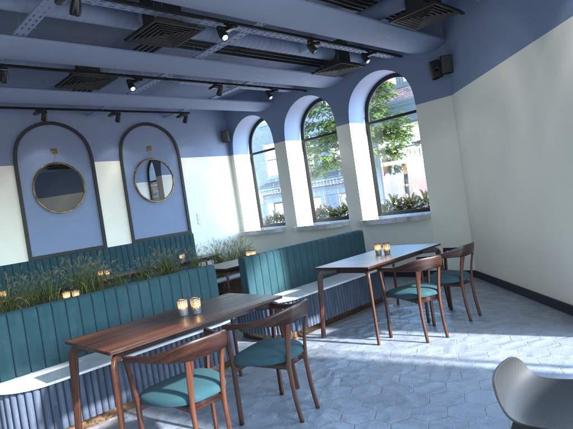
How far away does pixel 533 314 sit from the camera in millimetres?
5007

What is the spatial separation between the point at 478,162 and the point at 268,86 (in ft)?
12.2

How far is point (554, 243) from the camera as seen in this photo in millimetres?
4961

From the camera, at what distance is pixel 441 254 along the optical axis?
16.7ft

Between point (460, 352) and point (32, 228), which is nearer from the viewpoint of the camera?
point (460, 352)

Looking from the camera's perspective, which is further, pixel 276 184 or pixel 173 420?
pixel 276 184

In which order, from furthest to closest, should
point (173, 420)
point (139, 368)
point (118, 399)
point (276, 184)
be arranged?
point (276, 184), point (139, 368), point (173, 420), point (118, 399)

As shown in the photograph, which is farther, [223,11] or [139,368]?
[223,11]

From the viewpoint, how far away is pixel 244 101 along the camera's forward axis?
925 cm

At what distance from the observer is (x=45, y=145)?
322 inches

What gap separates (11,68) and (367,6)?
4.98m

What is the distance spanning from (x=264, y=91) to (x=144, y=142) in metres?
2.55

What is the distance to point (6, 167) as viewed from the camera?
25.4ft

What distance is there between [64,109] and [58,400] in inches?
220

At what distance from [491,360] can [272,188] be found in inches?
288

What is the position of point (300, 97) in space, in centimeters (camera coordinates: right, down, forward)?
(27, -219, 925)

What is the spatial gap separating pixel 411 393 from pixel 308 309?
2.08 meters

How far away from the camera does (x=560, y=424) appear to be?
1397 mm

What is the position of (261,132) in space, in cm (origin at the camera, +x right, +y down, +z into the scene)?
(-56, -179, 1085)

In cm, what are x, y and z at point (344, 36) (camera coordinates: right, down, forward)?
(70, -217, 602)

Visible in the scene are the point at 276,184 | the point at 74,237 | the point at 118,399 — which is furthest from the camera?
the point at 276,184

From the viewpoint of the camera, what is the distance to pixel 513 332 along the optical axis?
4561 mm

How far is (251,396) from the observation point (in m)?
3.92
